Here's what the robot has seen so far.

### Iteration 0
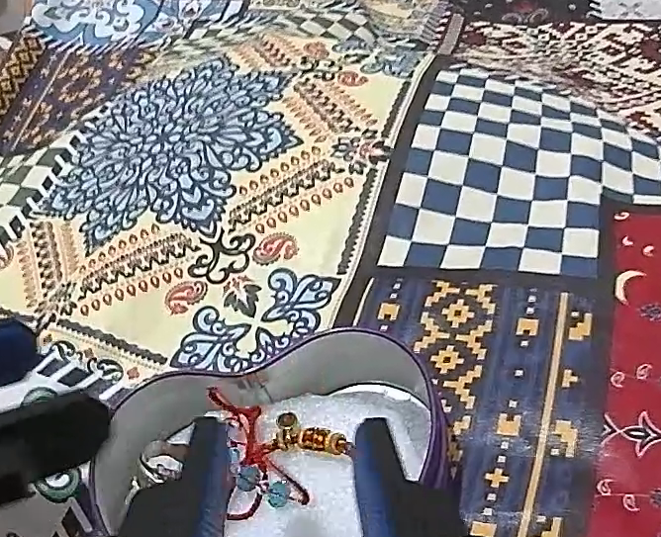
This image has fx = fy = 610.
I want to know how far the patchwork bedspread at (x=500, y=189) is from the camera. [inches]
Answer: 9.7
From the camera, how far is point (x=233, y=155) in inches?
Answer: 10.7
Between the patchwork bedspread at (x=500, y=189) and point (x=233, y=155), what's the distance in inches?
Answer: 4.7

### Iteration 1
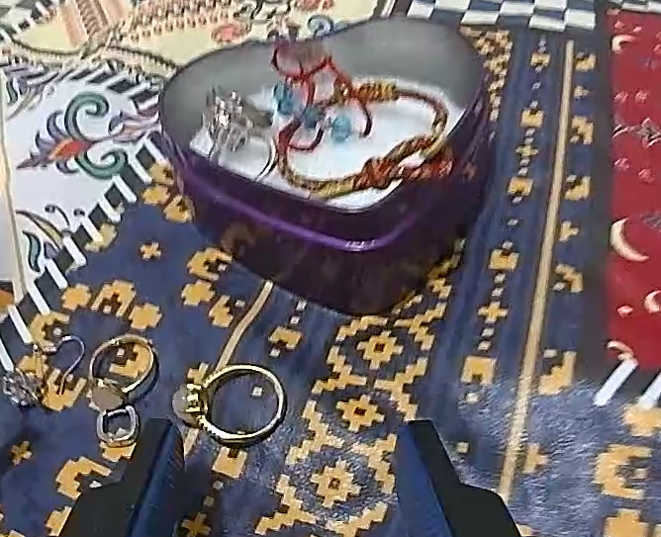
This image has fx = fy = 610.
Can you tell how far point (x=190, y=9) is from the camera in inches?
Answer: 9.9
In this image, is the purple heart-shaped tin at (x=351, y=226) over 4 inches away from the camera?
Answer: Yes
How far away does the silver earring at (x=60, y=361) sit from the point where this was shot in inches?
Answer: 6.0
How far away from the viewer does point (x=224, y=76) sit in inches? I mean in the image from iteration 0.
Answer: 12.4
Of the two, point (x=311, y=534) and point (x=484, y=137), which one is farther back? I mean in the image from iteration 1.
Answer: point (x=484, y=137)
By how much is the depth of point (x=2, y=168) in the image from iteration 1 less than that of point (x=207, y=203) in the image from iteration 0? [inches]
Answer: 2.4
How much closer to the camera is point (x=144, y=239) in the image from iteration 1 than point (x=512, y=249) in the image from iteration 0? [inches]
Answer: 1.6
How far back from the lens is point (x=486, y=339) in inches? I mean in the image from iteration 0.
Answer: 7.8
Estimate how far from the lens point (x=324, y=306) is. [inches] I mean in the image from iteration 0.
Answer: 8.9
